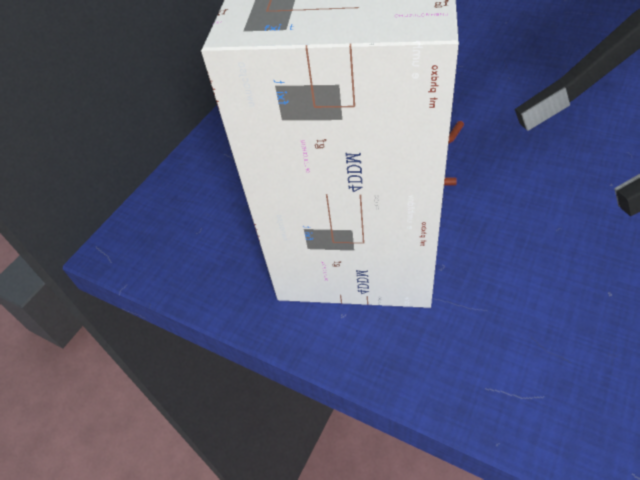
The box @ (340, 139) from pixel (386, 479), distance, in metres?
Approximately 1.04 meters
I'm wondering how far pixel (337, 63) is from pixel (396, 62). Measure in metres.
Approximately 0.02 meters
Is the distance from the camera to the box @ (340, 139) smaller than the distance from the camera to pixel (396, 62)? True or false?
False
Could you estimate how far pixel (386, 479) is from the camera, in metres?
Approximately 1.11 meters
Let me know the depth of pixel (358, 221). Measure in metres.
Approximately 0.28 meters
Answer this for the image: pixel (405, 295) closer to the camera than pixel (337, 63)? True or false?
False
